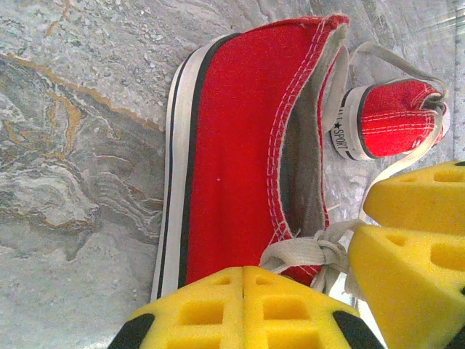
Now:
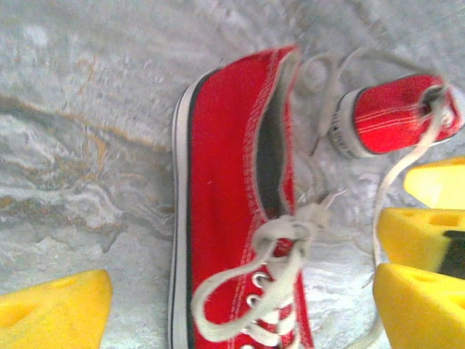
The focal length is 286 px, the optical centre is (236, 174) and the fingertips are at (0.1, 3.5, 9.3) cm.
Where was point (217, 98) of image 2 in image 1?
[238, 69]
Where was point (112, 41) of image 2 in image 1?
out of view
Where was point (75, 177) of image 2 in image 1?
[33, 153]
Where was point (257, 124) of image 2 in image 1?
[291, 110]
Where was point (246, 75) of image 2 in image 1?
[281, 45]
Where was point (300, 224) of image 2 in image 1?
[328, 244]
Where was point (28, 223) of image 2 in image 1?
out of view
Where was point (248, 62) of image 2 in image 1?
[286, 29]
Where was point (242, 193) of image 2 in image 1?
[262, 197]
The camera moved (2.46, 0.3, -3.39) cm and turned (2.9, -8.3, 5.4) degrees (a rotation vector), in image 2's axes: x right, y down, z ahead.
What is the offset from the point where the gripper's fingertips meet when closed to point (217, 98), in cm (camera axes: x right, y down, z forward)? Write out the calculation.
Match in image 1: (238, 69)
Lens distortion: small
Without the rotation = (238, 69) rotated by (-2.9, 8.3, -5.4) degrees = (270, 83)
Parallax in x = 270 - 217 = 53 px
Pixels from centre = 270 - 236 = 34 px
Depth = (focal length × move right - pixels from centre × move ahead) / parallax = (286 × 2.46 - 34 × (-3.39)) / 53 = (703.56 - (-115.26)) / 53 = 818.82 / 53 = 15.4 cm
Right of the camera = (x - centre x) × depth / focal length = (217 - 236) × 15.4 / 286 = -1.0 cm
Down from the camera = (y - centre y) × depth / focal length = (98 - 174) × 15.4 / 286 = -4.1 cm
Offset = (right, down, depth) - fingertips = (-1.0, -4.1, 15.4) - (0.1, 3.5, 9.3) = (-1.1, -7.6, 6.1) cm
Is that point where the fingertips would close? no
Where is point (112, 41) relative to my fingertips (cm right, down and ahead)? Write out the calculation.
Match in image 1: out of view, so can't triangulate
Depth by eye ≈ 16.5 cm
Right of the camera = (x - centre x) × depth / focal length = (112 - 236) × 16.5 / 286 = -7.2 cm
Down from the camera = (y - centre y) × depth / focal length = (41 - 174) × 16.5 / 286 = -7.7 cm
Offset = (right, down, depth) - fingertips = (-7.2, -7.7, 16.5) - (0.1, 3.5, 9.3) = (-7.3, -11.2, 7.2) cm
Is that point where the fingertips would close? no
